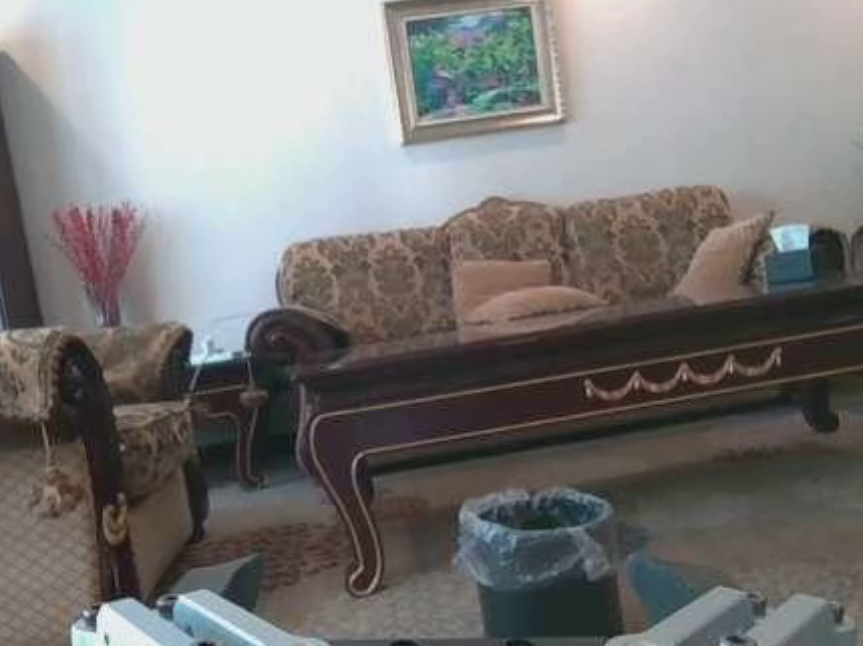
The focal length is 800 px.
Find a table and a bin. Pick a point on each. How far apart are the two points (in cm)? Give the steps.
Table: at (662, 363), depth ≈ 173.2 cm
Bin: at (538, 560), depth ≈ 110.8 cm
Difference in the image plane ≈ 48.1 cm
Depth difference = 173.2 - 110.8 = 62.4 cm
Straight-line distance = sqrt(difference in the image plane^2 + depth difference^2) = sqrt(48.1^2 + 62.4^2) = 78.8 cm
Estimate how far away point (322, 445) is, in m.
1.685
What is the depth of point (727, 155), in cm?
383.6
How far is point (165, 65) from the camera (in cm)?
361.3
